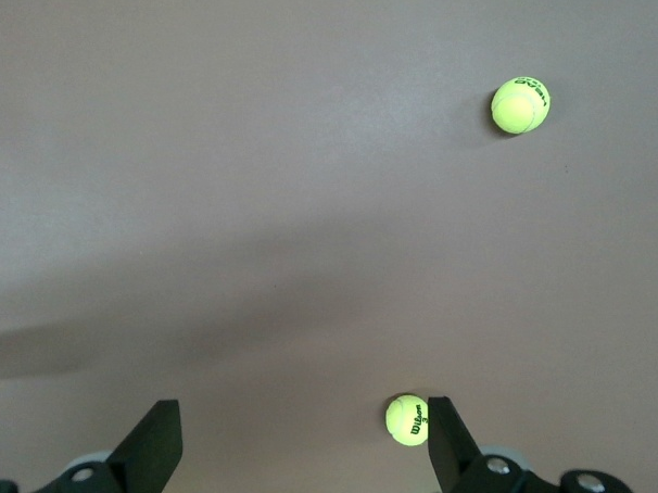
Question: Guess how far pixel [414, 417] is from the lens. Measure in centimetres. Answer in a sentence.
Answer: The distance between the lens and pixel [414, 417] is 58.5 centimetres.

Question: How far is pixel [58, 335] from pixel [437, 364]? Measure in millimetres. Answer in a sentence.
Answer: Measured point to point, pixel [58, 335] and pixel [437, 364] are 572 millimetres apart.

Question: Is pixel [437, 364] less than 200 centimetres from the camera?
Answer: Yes

